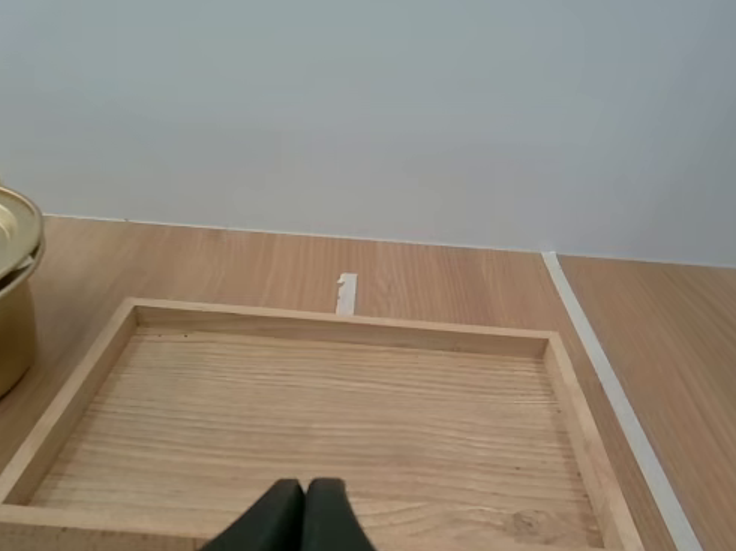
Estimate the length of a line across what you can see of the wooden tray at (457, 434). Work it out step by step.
Actual span ≈ 25.9 cm
Edges: (36, 425), (611, 470)
Span in the image = √((611 - 36)² + (470 - 425)²) = 577 px
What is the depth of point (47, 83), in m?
0.41
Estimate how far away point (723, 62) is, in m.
0.40
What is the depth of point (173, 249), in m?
0.45
